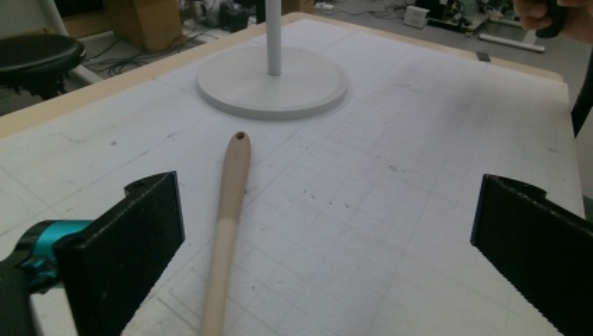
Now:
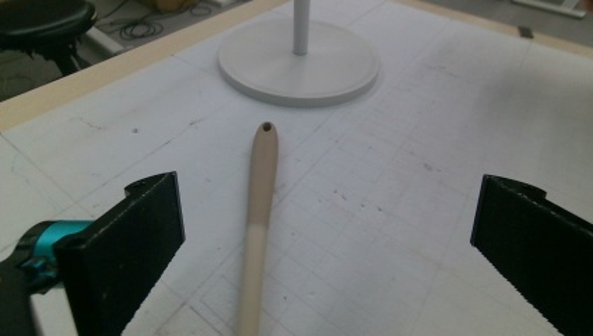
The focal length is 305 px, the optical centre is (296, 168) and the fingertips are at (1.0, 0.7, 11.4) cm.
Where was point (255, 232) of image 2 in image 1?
[224, 226]
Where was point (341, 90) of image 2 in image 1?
[313, 103]
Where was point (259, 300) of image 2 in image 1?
[226, 290]
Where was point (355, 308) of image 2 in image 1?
[322, 294]
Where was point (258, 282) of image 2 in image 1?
[226, 271]
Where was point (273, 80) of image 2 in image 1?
[248, 97]
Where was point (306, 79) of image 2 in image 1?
[280, 95]
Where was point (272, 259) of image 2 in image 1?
[241, 253]
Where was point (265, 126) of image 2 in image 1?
[238, 135]
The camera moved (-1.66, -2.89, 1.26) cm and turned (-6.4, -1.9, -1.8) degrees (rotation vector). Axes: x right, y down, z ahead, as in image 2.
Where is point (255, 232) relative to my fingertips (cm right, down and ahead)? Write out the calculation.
Same point in image 1: (224, 226)
Lens distortion: small
Without the rotation = (224, 226) rotated by (6.4, 1.9, 1.8) degrees = (234, 189)
Parallax in y = 189 - 232 = -43 px
Pixels from centre = 189 - 168 = 21 px
Depth = (focal length * move down - pixels from centre * move ahead) / parallax = (305 * (-2.89) - 21 * 1.26) / (-43) = (-881.45 - 26.46) / (-43) = -907.91 / (-43) = 21.1 cm
Right of the camera = (x - centre x) * depth / focal length = (255 - 296) * 21.1 / 305 = -2.8 cm
Down from the camera = (y - centre y) * depth / focal length = (232 - 168) * 21.1 / 305 = 4.4 cm
From the fingertips = (right, down, depth) - fingertips = (-2.8, 4.4, 21.1) - (1.0, 0.7, 11.4) = (-3.8, 3.7, 9.7) cm
Between the fingers? no
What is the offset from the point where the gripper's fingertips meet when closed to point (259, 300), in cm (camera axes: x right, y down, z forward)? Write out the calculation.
Same point in image 1: (226, 290)
Lens distortion: small
Without the rotation = (226, 290) rotated by (6.4, 1.9, 1.8) degrees = (236, 249)
Parallax in y = 249 - 300 = -51 px
Pixels from centre = 249 - 168 = 81 px
Depth = (focal length * move down - pixels from centre * move ahead) / parallax = (305 * (-2.89) - 81 * 1.26) / (-51) = (-881.45 - 102.06) / (-51) = -983.51 / (-51) = 19.3 cm
Right of the camera = (x - centre x) * depth / focal length = (259 - 296) * 19.3 / 305 = -2.3 cm
Down from the camera = (y - centre y) * depth / focal length = (300 - 168) * 19.3 / 305 = 8.4 cm
From the fingertips = (right, down, depth) - fingertips = (-2.3, 8.4, 19.3) - (1.0, 0.7, 11.4) = (-3.3, 7.7, 7.9) cm
Between the fingers? no
